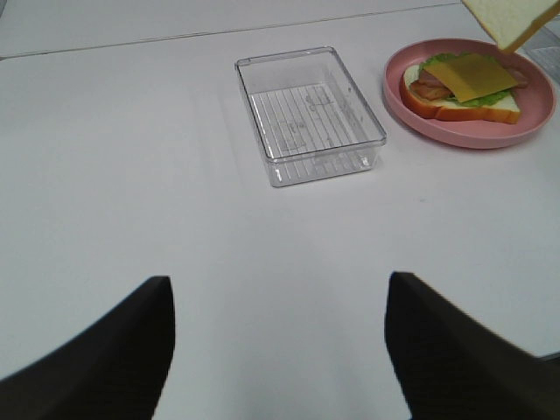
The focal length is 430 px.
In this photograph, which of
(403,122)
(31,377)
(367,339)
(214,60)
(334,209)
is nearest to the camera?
(31,377)

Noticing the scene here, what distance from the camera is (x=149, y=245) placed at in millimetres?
428

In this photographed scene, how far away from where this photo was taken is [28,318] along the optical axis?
378 mm

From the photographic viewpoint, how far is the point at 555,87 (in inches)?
23.39

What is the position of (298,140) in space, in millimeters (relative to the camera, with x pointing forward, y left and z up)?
(528, -25, 62)

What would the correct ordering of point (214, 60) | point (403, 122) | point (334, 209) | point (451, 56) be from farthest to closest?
1. point (214, 60)
2. point (451, 56)
3. point (403, 122)
4. point (334, 209)

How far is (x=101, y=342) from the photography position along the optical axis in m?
0.083

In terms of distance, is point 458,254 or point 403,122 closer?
point 458,254

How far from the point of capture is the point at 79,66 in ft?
2.069

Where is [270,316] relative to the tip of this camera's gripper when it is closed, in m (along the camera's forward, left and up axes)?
(0.259, 0.007, -0.078)

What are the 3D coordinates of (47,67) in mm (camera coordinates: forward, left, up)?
(627, 332, 177)

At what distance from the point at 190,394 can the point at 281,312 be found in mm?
97

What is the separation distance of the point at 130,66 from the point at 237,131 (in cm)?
21.6

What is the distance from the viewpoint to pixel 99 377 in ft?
0.240

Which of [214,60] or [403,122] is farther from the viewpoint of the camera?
[214,60]

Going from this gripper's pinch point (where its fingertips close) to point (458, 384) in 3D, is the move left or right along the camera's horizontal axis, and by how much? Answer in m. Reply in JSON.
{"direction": "right", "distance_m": 0.033}

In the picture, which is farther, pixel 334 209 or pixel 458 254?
pixel 334 209

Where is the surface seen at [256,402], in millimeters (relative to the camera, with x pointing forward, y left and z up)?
(334, 17, -162)

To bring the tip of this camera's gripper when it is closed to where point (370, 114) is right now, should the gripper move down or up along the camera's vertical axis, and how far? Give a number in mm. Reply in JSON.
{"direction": "up", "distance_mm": 118}

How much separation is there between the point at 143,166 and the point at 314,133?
8.19 inches

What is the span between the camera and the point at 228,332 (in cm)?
37.0

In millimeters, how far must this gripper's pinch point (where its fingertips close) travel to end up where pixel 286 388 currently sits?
252

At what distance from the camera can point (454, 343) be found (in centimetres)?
8.2

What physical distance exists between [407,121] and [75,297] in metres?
0.411

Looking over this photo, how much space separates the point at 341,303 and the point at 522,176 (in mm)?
267

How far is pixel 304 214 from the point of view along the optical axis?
453mm

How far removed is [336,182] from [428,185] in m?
0.101
